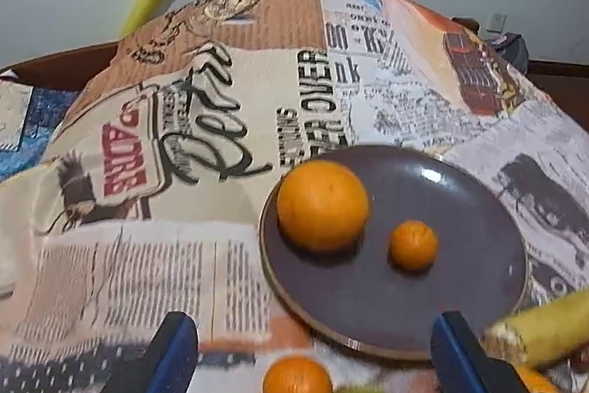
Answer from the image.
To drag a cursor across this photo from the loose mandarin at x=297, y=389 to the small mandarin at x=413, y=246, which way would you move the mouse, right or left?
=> right
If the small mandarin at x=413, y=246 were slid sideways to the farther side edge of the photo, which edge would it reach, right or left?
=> left
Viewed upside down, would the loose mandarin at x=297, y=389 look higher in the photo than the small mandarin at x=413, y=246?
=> yes
